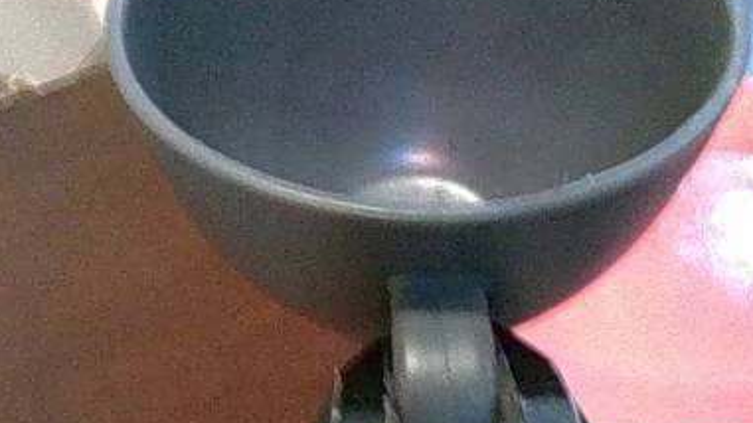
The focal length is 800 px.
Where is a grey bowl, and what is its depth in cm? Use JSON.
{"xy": [396, 66], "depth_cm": 17.1}
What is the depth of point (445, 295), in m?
0.094
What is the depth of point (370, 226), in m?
0.089
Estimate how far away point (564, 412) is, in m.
0.083
